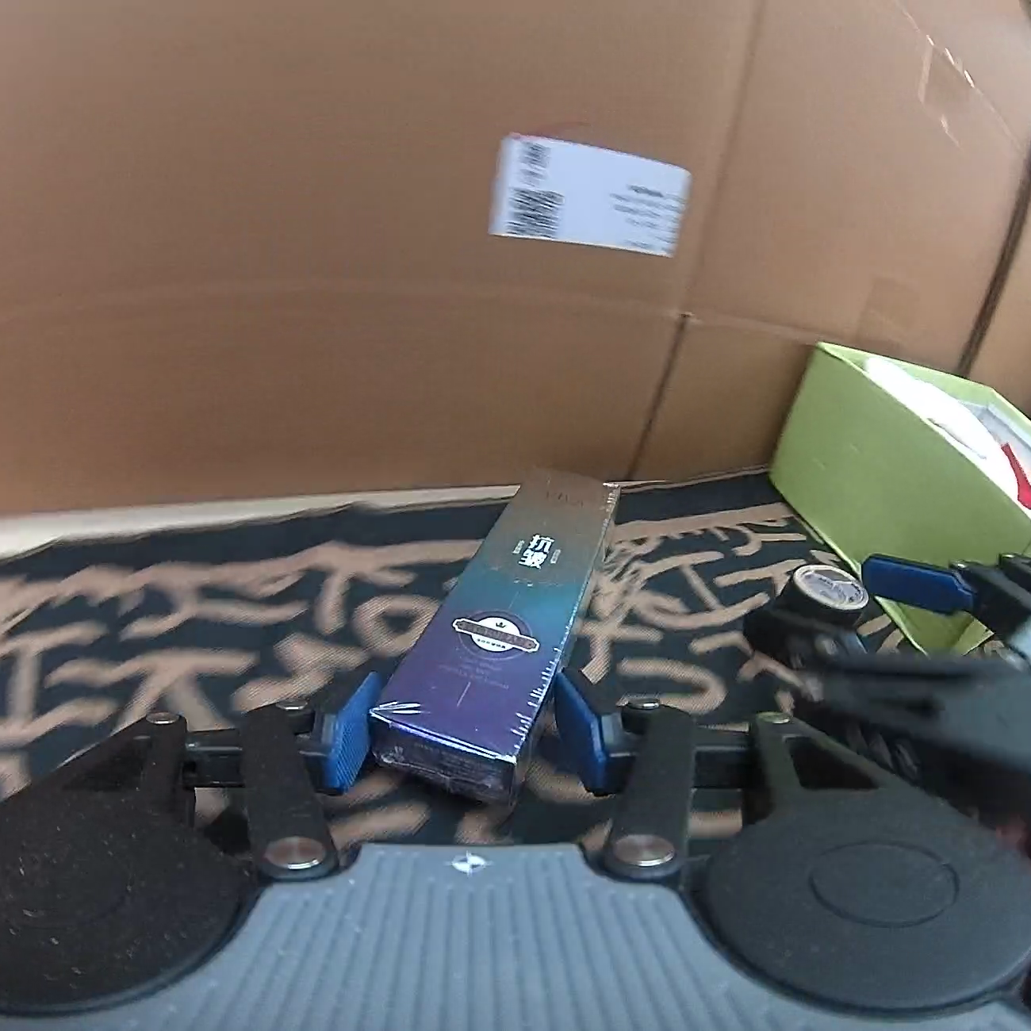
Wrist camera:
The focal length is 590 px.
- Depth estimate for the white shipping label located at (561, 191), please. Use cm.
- The depth of the white shipping label located at (561, 191) is 19.0 cm.
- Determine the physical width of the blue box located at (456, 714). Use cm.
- To fit around the blue box located at (456, 714), the fingers should spread 3.4 cm.
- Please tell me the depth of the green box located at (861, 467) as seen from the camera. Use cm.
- Along the camera's viewing axis, the green box located at (861, 467) is 24.9 cm out.
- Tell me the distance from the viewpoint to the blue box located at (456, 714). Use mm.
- Seen from the camera, the blue box located at (456, 714) lies at a depth of 126 mm.
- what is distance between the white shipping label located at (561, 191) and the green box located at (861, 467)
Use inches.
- The distance of the white shipping label located at (561, 191) from the green box located at (861, 467) is about 7.8 in.
